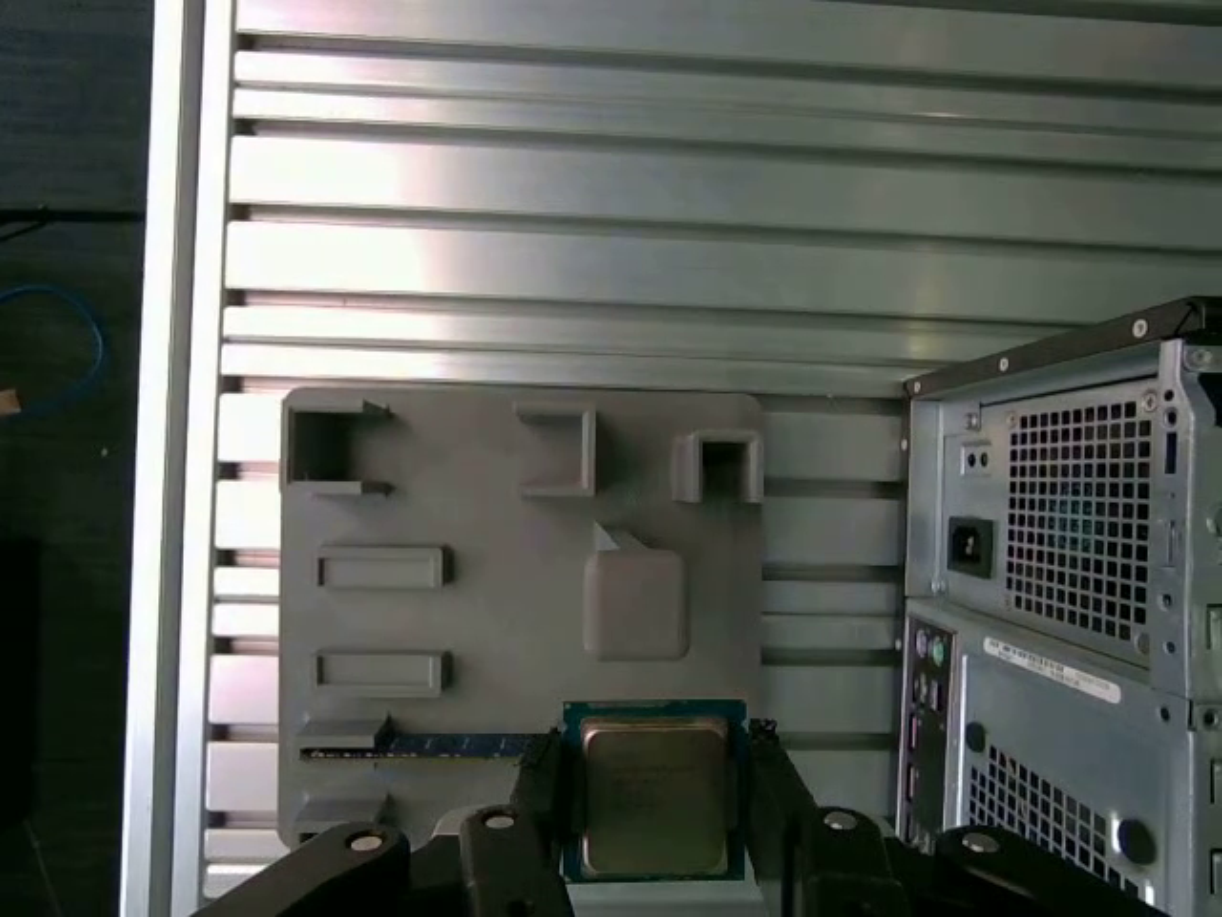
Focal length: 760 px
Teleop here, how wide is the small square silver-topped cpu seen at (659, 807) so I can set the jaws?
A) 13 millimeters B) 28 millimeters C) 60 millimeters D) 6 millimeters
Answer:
B
